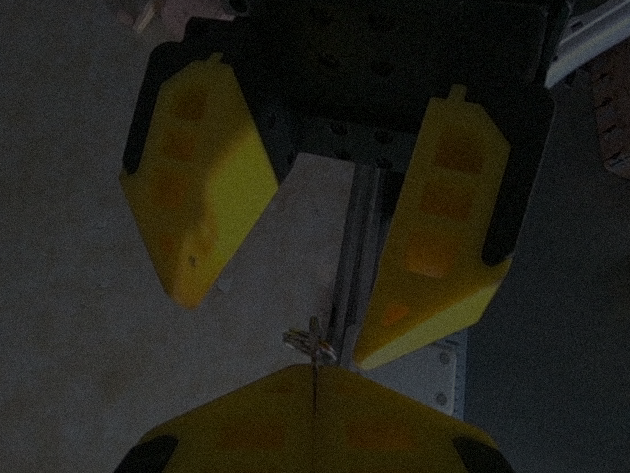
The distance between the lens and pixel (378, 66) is 128 millimeters.
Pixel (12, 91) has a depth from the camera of 379 millimeters.
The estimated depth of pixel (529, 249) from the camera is 541 millimeters.
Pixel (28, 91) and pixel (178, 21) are 150 millimeters apart.
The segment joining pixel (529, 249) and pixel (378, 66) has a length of 484 millimeters.
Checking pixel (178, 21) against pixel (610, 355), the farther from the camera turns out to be pixel (610, 355).
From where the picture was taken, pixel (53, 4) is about 419 millimeters away.
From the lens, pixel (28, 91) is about 384 millimeters away.
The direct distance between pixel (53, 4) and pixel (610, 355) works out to 717 millimeters.
